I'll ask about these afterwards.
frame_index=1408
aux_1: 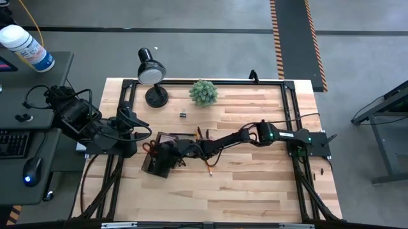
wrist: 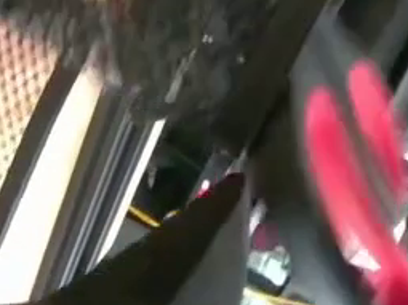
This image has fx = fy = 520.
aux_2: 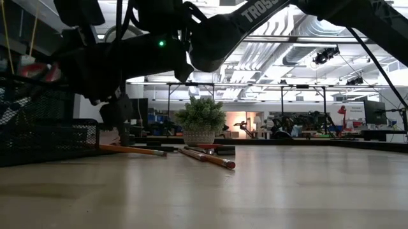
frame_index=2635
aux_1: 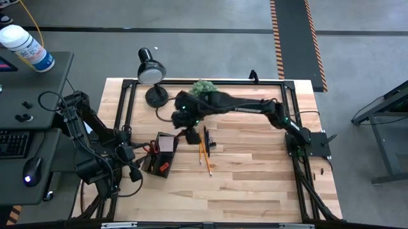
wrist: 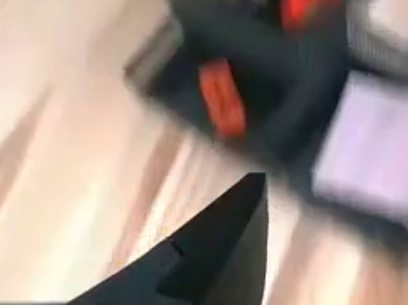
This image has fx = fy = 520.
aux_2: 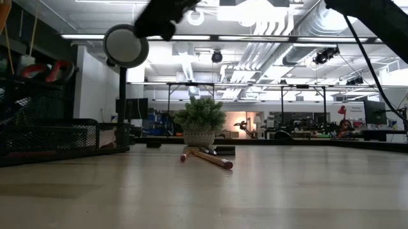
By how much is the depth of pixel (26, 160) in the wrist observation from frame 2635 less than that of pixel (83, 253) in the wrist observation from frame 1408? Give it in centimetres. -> 10.1 cm
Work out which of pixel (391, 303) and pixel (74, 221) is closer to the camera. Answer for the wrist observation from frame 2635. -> pixel (391, 303)
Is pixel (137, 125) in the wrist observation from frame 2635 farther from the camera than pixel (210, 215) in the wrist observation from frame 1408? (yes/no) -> yes
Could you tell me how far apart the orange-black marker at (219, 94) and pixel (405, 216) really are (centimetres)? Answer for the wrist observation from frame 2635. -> approximately 13.8 cm
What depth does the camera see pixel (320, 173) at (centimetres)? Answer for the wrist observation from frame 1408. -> approximately 8.0 cm
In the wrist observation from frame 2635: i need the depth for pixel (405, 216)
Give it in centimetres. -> approximately 29.0 cm
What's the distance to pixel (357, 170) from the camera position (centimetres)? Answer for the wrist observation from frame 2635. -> approximately 30.0 cm
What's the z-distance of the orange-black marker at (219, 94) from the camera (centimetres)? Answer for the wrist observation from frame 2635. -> approximately 33.8 cm
